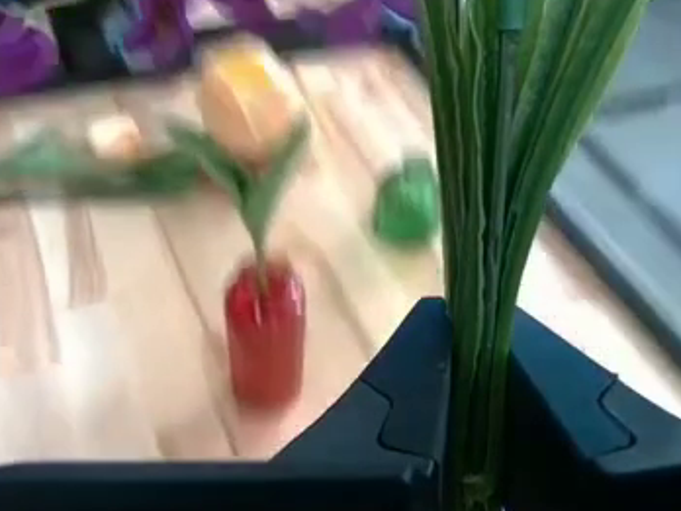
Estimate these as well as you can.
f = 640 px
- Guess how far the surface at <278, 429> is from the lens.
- approx. 47.4cm
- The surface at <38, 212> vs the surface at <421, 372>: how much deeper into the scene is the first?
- approx. 51.8cm
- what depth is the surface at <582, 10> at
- approx. 8.4cm
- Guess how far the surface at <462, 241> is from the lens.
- approx. 9.1cm
